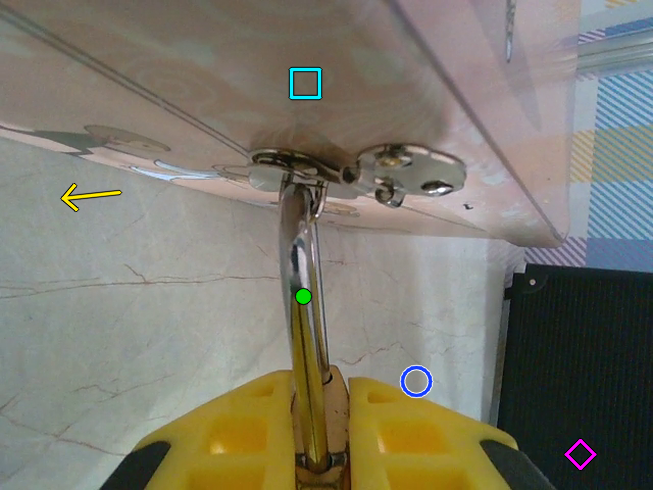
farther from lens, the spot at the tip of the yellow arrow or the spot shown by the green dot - the spot at the tip of the yellow arrow
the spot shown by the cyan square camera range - 0.044 metres
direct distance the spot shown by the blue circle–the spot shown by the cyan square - 0.257 metres
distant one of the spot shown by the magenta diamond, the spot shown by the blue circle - the spot shown by the magenta diamond
